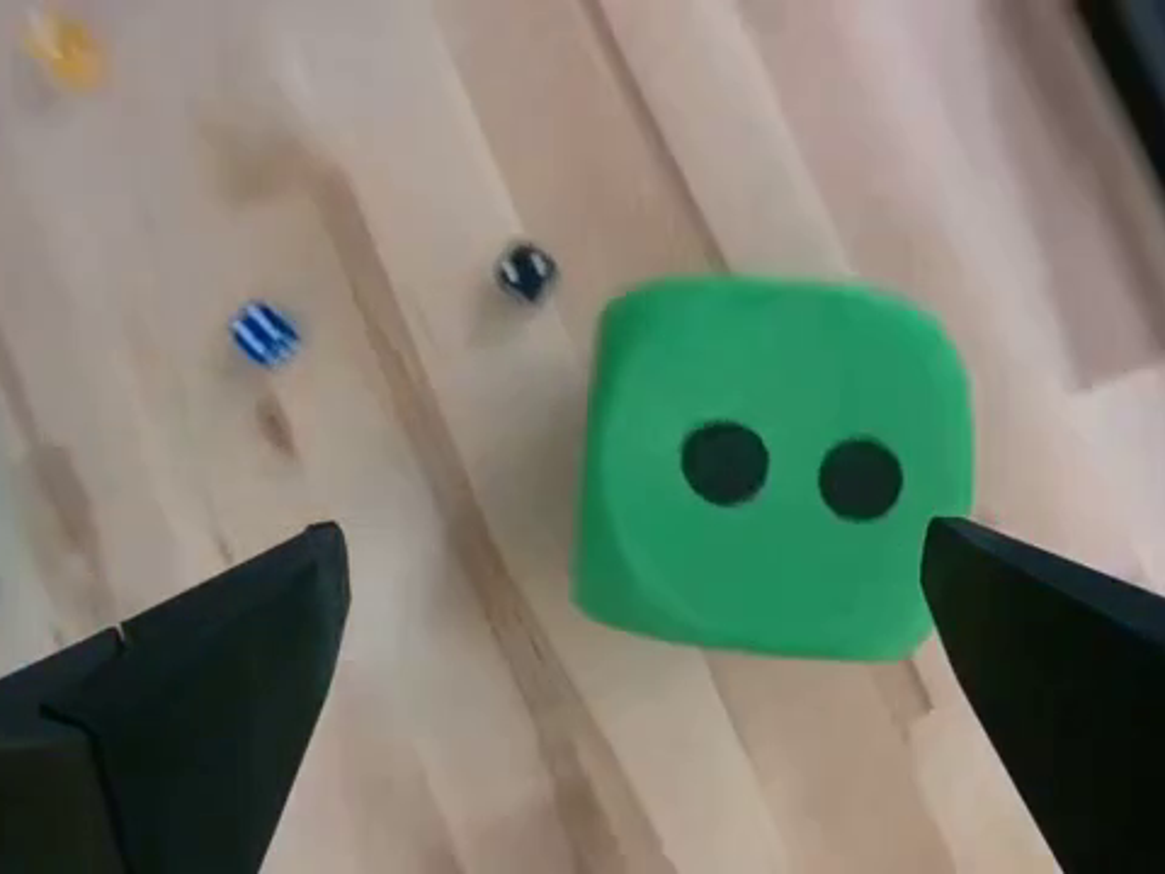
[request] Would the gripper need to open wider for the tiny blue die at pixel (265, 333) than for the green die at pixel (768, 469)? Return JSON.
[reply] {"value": "no"}
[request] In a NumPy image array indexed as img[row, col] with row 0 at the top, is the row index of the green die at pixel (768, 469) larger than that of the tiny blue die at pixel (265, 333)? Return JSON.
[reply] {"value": "yes"}
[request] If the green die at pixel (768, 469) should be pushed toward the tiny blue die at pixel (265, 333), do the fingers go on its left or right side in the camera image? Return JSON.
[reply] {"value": "right"}
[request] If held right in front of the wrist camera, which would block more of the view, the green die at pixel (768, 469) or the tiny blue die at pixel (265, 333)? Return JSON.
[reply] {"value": "the green die"}
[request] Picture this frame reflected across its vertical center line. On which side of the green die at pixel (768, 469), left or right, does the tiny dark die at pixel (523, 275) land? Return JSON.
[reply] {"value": "right"}
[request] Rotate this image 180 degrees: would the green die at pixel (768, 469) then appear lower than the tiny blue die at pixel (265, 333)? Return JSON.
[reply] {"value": "no"}
